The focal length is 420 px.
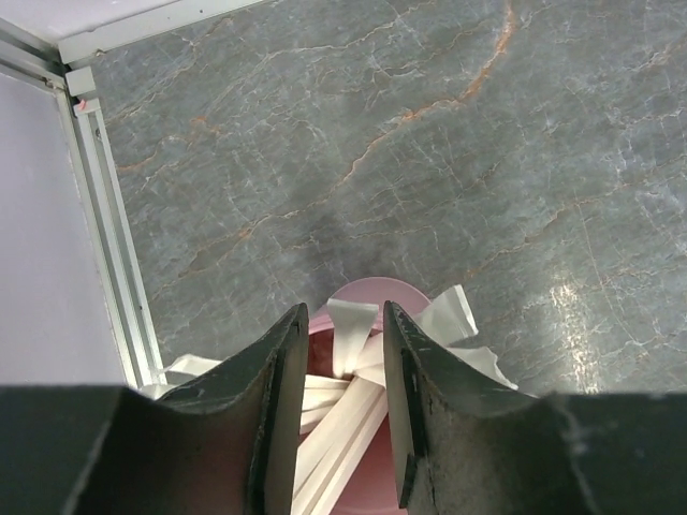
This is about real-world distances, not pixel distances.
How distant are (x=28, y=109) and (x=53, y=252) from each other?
0.13 meters

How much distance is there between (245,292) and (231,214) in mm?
67

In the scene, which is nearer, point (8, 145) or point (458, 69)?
point (458, 69)

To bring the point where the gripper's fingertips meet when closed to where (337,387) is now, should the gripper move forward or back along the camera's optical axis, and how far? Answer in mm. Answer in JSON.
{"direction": "forward", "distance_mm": 73}

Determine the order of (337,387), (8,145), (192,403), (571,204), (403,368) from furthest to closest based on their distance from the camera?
(8,145)
(571,204)
(337,387)
(403,368)
(192,403)

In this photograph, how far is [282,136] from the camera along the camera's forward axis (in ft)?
1.12

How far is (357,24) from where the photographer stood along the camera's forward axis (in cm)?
32.7

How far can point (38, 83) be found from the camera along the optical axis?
38.4 centimetres

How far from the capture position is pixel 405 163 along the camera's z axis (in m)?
0.33

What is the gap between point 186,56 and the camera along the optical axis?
0.35 meters

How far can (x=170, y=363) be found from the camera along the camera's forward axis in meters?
0.37

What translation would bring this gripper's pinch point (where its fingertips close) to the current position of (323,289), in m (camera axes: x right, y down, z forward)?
(-0.020, 0.006, 0.196)

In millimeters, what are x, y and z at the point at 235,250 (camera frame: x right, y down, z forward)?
(-96, -7, 353)

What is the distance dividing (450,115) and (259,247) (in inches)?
7.28

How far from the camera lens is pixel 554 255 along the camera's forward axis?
1.049 feet

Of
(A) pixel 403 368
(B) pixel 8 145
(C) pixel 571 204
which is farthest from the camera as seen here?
(B) pixel 8 145

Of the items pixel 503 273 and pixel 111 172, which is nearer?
pixel 503 273

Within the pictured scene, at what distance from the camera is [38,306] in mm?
344

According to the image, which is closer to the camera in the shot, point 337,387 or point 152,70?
point 337,387

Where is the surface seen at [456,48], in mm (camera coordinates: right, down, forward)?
(82, -161, 319)

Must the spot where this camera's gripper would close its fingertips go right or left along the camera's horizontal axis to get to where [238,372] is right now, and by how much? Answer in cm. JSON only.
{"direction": "left", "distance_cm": 2.1}

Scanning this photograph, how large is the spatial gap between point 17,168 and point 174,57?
0.16 m

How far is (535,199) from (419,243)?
0.307ft

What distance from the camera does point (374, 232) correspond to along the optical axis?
337mm

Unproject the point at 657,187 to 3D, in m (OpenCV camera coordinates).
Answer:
(0.227, -0.053, 0.307)

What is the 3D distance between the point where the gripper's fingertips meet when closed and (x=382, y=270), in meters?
0.19

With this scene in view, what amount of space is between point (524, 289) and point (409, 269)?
8.9cm
